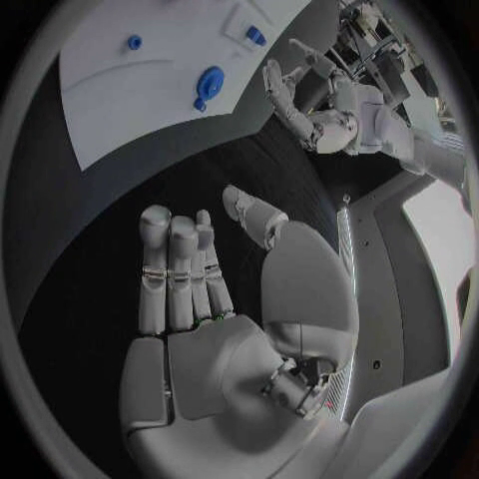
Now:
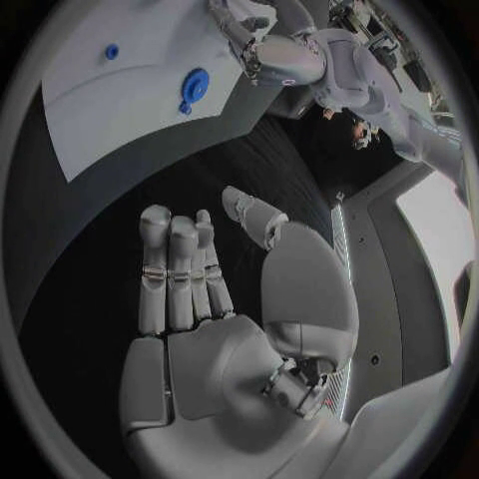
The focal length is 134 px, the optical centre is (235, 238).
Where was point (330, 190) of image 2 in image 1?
[337, 192]
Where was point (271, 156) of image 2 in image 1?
[279, 156]
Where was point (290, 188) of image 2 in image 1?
[297, 188]
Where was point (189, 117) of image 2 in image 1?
[203, 113]
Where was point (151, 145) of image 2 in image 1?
[165, 139]
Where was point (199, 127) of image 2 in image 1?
[211, 124]
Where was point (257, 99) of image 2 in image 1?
[268, 99]
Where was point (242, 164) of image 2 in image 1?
[250, 163]
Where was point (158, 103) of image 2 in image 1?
[175, 98]
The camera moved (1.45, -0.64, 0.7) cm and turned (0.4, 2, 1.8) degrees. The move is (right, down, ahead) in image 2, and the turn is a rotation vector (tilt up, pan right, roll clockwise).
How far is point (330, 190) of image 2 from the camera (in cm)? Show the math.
Match in image 1: (337, 192)
Lens distortion: too large to triangulate
Estimated depth ≈ 275.4 cm
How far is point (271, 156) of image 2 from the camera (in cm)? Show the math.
Match in image 1: (279, 156)
Lens distortion: too large to triangulate
Estimated depth ≈ 162.9 cm
